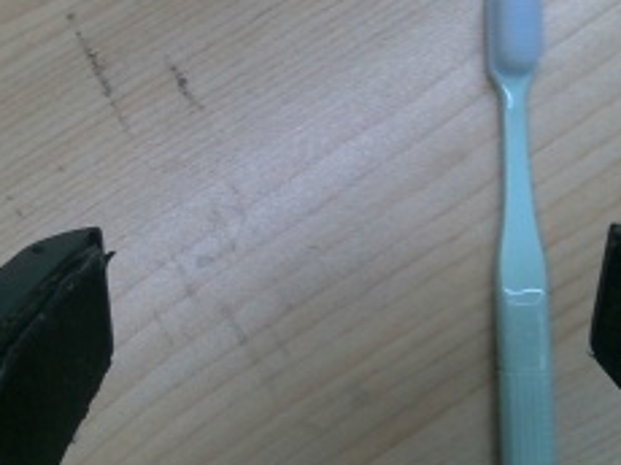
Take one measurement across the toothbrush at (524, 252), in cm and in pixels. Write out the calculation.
Real span ≈ 1.1 cm
Edge pixels: (499, 254), (544, 252)
Span in the image = √((544 − 499)² + (254 − 252)²) = 45 px
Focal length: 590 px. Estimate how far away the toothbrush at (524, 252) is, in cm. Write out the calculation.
Distance = focal length × real span / span in the image = 590 × 1.1 / 45 = 14.4 cm
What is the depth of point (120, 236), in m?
0.17
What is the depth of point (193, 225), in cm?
17.0
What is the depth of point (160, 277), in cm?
17.0
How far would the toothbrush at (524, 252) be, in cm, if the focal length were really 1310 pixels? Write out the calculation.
Distance = focal length × real span / span in the image = 1310 × 1.1 / 45 = 32.0 cm
